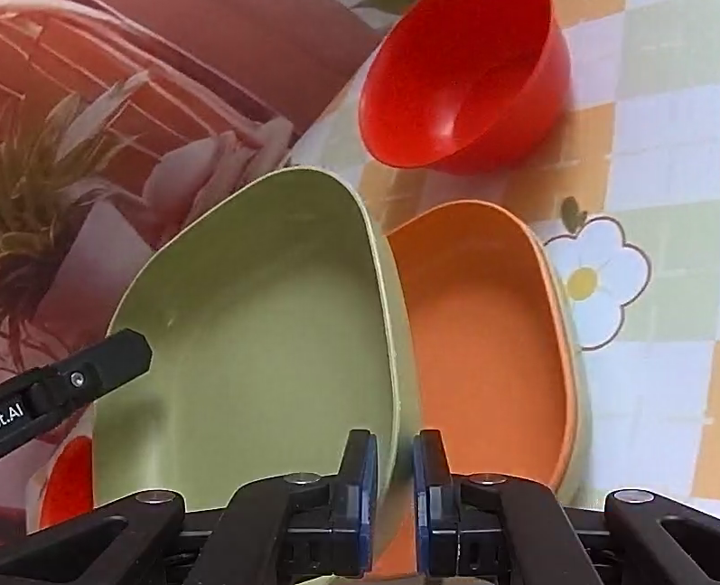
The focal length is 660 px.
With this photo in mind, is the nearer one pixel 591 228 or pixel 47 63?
pixel 591 228

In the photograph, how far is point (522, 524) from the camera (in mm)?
84

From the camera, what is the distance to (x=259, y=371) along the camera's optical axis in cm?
22.5

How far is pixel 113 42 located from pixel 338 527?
20.24 inches

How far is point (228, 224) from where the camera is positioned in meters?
0.233

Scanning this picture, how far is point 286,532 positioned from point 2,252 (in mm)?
569

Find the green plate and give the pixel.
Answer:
(254, 328)

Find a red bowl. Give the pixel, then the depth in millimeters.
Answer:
(471,75), 360 millimeters

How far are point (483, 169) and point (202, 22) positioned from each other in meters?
0.336

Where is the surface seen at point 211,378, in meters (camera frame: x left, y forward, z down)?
(0.054, 0.242, 0.031)

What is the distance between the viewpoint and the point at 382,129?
0.340m

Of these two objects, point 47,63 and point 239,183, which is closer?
point 47,63

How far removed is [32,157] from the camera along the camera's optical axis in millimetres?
524

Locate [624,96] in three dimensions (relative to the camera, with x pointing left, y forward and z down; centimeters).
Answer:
(-12.2, 28.7, -9.1)

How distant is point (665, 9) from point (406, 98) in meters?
0.146

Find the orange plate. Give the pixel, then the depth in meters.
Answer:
(480, 328), 0.293 meters

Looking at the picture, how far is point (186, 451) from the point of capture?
0.239 m

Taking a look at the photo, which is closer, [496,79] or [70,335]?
[496,79]

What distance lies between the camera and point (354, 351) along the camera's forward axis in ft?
0.631

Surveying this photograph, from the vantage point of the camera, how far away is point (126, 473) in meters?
0.238
